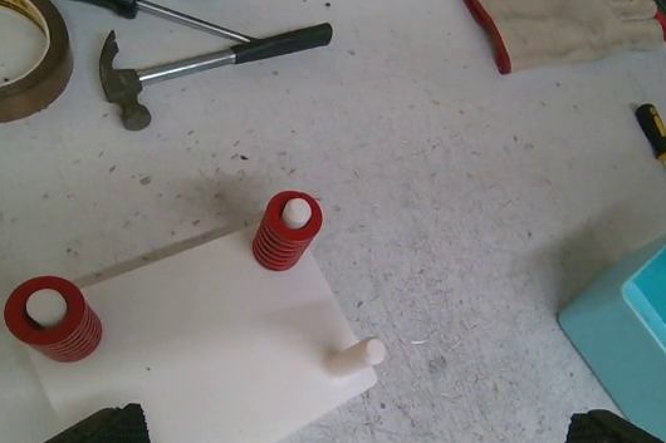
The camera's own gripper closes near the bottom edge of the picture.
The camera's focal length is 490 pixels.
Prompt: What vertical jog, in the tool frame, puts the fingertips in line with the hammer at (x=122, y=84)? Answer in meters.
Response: up by 0.043 m

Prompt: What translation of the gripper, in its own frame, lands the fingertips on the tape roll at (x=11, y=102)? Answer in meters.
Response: left by 0.199 m, then up by 0.037 m, then forward by 0.213 m

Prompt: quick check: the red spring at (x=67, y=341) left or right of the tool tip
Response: left

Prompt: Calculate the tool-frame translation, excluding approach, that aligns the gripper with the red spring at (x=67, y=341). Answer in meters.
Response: left by 0.126 m, then down by 0.047 m

